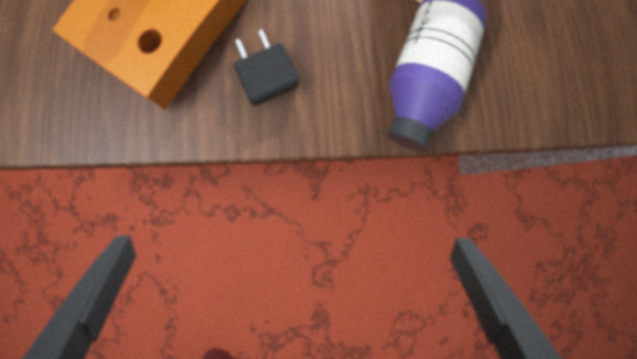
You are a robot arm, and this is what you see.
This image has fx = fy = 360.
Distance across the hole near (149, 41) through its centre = 0.8 in
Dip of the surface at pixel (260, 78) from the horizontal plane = 0°
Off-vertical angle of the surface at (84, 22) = 90°
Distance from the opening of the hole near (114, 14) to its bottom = 0.2 in
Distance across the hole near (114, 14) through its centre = 0.4 in
